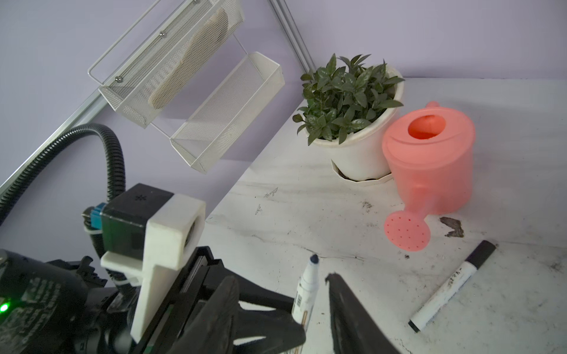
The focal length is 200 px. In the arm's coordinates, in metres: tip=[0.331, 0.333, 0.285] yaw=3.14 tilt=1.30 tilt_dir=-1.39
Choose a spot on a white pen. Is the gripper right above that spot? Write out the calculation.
White pen: at (308, 286)
Going straight down, the gripper lands at: (391, 344)
Error right in the image ≈ -0.003 m
Error up in the image ≈ 0.009 m
Image right, in the arm's axes = (cos(yaw), sin(yaw)) = (cos(3.14), sin(3.14)) = (-1.000, 0.002)
Image up, in the arm's axes = (-sin(yaw), cos(yaw)) = (-0.002, -1.000)
Move = error right × image right + error up × image up = -0.003 × (-1.000, 0.002) + 0.009 × (-0.002, -1.000) = (0.003, -0.009) m
Target = tip + move = (0.331, 0.333) + (0.003, -0.009) = (0.334, 0.324) m
Distance to move = √(0.003² + (-0.009)²) = 0.009 m
Lined up (within 0.02 m)? 0.009 < 0.02, so yes
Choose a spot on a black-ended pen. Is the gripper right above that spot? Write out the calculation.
Black-ended pen: at (485, 248)
Going straight down, the gripper lands at: (391, 344)
Error right in the image ≈ 0.141 m
Error up in the image ≈ 0.075 m
Image right, in the arm's axes = (cos(yaw), sin(yaw)) = (cos(3.14), sin(3.14)) = (-1.000, 0.002)
Image up, in the arm's axes = (-sin(yaw), cos(yaw)) = (-0.002, -1.000)
Move = error right × image right + error up × image up = 0.141 × (-1.000, 0.002) + 0.075 × (-0.002, -1.000) = (-0.141, -0.075) m
Target = tip + move = (0.331, 0.333) + (-0.141, -0.075) = (0.190, 0.258) m
Distance to move = √((-0.141)² + (-0.075)²) = 0.160 m
Lined up (within 0.02 m)? 0.160 ≥ 0.02, so no
